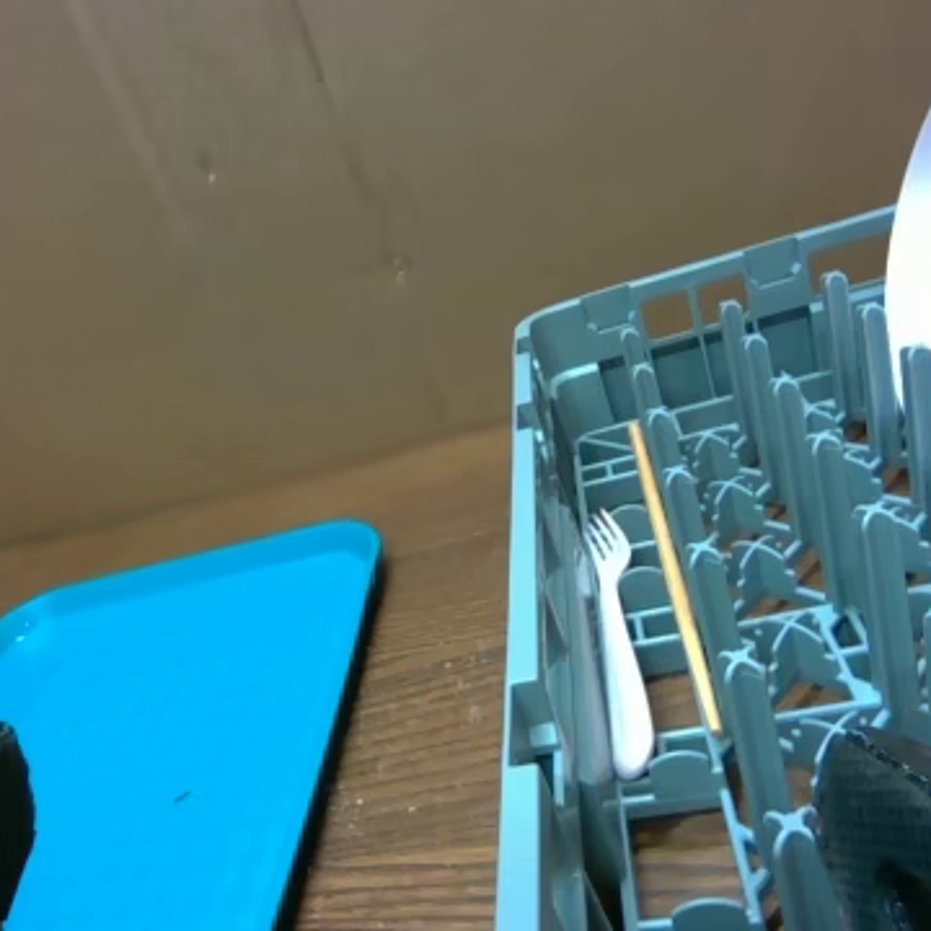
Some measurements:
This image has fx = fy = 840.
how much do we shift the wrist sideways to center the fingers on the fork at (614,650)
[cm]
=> It comes to 7.0cm to the right.
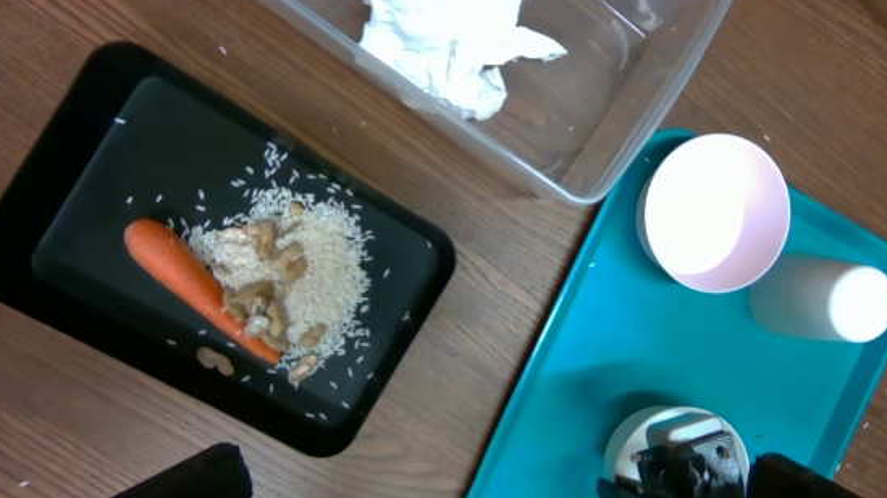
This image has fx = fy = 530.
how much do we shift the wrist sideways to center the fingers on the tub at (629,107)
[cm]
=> It comes to 9.3cm to the right.
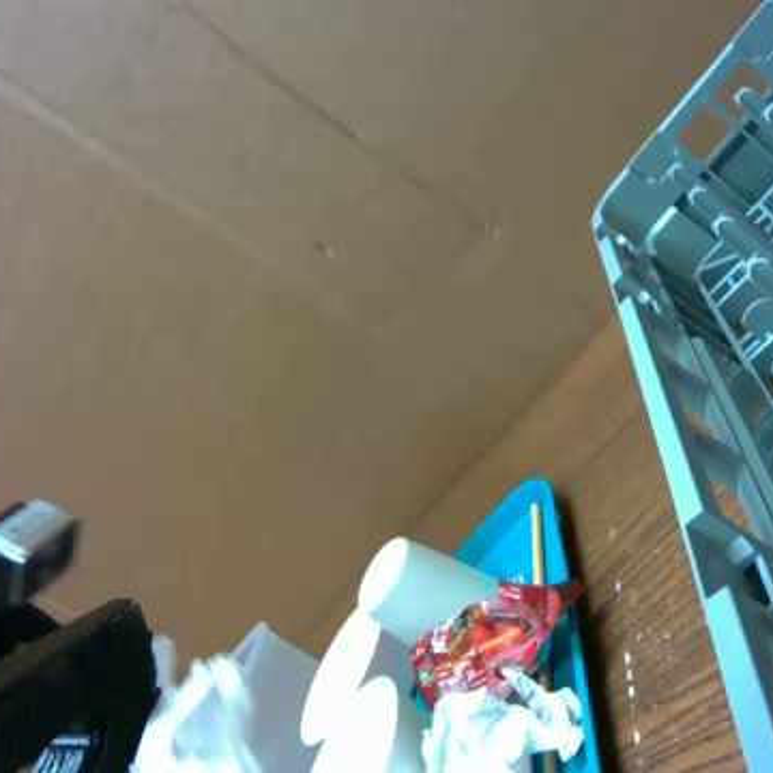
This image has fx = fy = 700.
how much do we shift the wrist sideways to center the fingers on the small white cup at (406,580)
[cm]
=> It comes to 5.0cm to the left.
